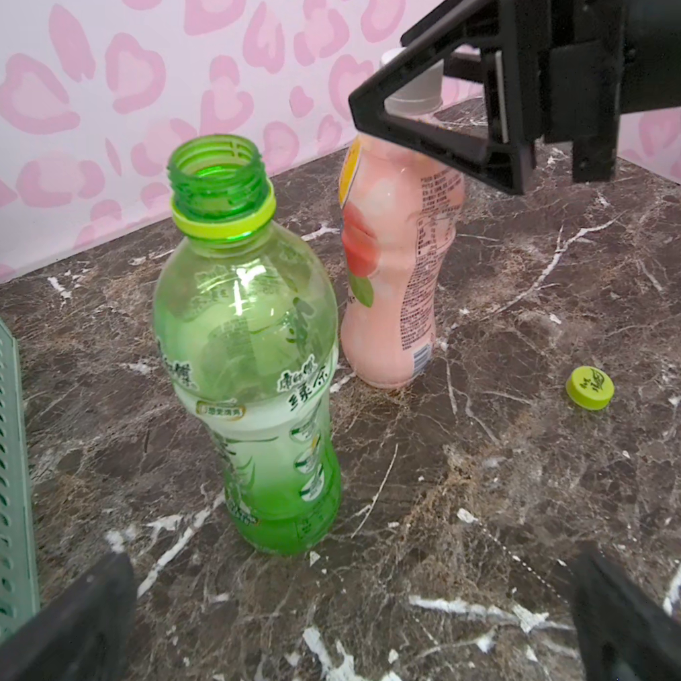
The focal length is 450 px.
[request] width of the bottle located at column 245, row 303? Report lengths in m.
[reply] Roughly 0.059 metres
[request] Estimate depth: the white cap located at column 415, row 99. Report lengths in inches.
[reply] Roughly 8.2 inches
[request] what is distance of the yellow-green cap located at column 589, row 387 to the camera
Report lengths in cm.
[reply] Roughly 33.0 centimetres
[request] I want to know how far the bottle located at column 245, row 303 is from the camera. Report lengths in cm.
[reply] Roughly 14.1 centimetres
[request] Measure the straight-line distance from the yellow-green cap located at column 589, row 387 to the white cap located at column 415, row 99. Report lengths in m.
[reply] Roughly 0.237 metres
